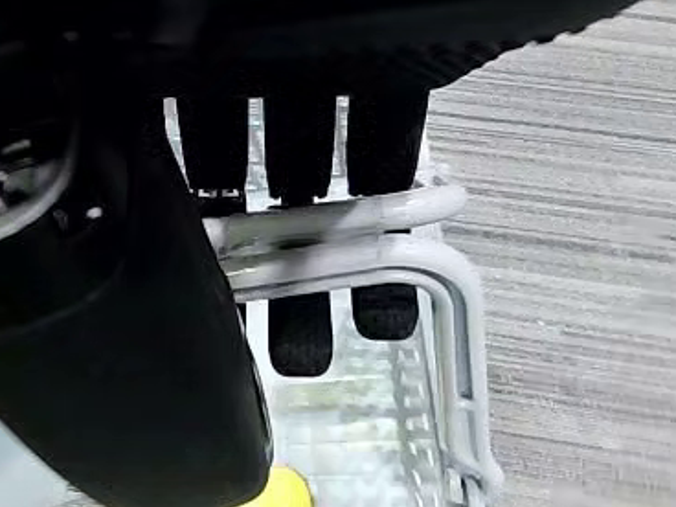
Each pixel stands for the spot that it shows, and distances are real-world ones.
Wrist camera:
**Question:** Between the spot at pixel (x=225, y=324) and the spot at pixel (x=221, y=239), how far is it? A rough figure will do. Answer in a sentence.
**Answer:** The 3D distance between the spot at pixel (x=221, y=239) and the spot at pixel (x=225, y=324) comes to 3cm.

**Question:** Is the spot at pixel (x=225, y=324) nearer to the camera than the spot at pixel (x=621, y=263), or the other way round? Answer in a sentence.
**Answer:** Out of the spot at pixel (x=621, y=263) and the spot at pixel (x=225, y=324), closest to the camera is the spot at pixel (x=225, y=324).

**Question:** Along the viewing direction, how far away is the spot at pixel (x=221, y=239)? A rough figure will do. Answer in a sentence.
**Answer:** Looking through the camera, the spot at pixel (x=221, y=239) is about 10cm away.

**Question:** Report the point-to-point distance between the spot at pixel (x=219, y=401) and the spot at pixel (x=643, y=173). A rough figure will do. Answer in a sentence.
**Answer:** The estimated distance from the spot at pixel (x=643, y=173) to the spot at pixel (x=219, y=401) is 91cm.

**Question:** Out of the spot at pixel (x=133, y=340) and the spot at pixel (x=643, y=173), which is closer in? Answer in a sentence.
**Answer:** Between the spot at pixel (x=133, y=340) and the spot at pixel (x=643, y=173), the lens is nearest to the spot at pixel (x=133, y=340).

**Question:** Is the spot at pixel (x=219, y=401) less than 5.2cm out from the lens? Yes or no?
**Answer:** No

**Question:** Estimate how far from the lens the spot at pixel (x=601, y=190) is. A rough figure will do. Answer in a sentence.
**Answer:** The z-distance from the camera to the spot at pixel (x=601, y=190) is 84cm.

